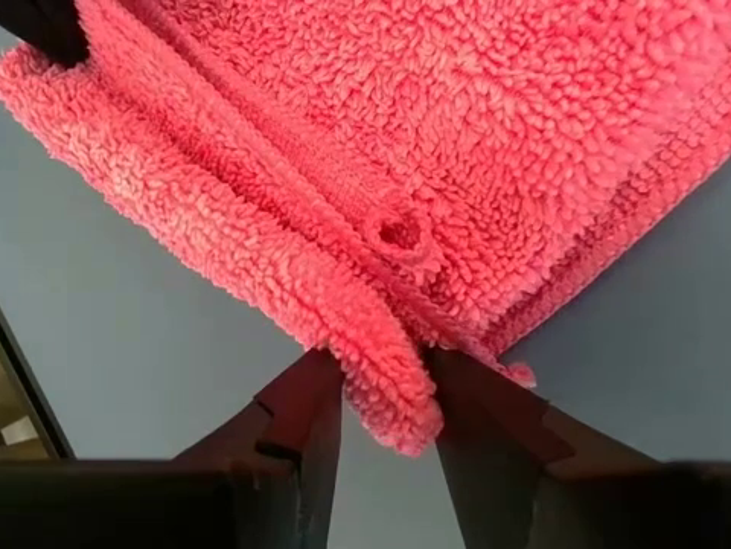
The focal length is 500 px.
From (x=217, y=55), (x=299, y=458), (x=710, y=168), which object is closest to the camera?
(x=299, y=458)

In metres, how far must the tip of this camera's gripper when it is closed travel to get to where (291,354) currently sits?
0.033

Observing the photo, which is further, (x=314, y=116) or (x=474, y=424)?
(x=314, y=116)

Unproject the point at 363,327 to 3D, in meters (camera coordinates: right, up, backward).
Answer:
(-0.001, -0.010, -0.093)

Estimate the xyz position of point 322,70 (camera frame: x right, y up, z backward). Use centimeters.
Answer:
(-1.0, 4.4, -10.7)

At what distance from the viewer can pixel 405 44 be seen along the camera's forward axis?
0.326ft

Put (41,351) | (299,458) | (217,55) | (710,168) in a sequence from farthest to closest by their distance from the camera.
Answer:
(41,351), (217,55), (710,168), (299,458)

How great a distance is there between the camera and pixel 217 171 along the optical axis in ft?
0.358

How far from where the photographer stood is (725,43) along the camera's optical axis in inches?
3.07

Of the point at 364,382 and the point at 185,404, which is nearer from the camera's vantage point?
the point at 364,382

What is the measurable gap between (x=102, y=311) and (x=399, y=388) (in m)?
0.114

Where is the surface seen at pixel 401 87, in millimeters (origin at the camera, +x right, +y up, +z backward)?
(7, 38, -101)

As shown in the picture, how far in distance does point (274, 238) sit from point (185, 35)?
0.060m

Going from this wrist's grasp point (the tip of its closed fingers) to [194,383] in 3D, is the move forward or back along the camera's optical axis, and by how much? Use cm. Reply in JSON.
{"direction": "forward", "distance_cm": 3.6}

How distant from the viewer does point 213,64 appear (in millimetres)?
114

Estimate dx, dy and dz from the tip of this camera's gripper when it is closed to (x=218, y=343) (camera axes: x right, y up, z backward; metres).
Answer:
(-0.046, -0.001, -0.031)

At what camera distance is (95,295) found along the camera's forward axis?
0.157 metres

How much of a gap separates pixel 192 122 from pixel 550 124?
7.5cm

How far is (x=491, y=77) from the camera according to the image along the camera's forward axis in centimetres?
9.3

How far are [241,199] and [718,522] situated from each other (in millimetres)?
94

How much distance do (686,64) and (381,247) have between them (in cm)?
5.8

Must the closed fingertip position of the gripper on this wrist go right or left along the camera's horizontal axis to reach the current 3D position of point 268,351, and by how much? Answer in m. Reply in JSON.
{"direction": "left", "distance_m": 0.031}

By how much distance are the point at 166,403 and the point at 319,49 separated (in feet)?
0.372

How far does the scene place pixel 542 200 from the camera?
92 mm

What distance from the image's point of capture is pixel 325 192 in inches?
4.21

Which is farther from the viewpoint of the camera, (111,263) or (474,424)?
(111,263)

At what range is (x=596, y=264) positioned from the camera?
0.094 m
